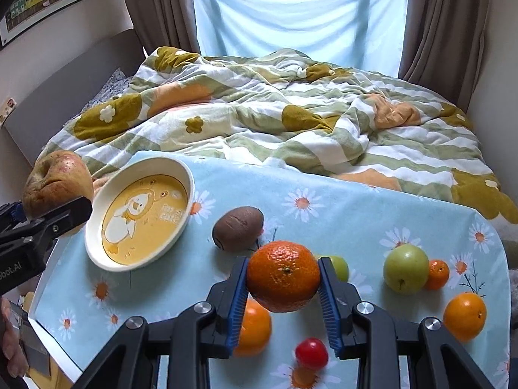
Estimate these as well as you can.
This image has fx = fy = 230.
1. 7 cm wide hole, the kiwi at <238, 228> pass or not
Yes or no?
Yes
2. How far does the kiwi at <238, 228> sit from the cherry tomato at <311, 353> (centimetres)? Number only.
15.1
3. Range to the smaller mandarin at <438, 275> (centimetres)? Number only.
20.7
4. How far do you reckon the striped duvet at <281, 130> is from the smaller mandarin at <438, 275> (centimetres)? Number only.
59.3
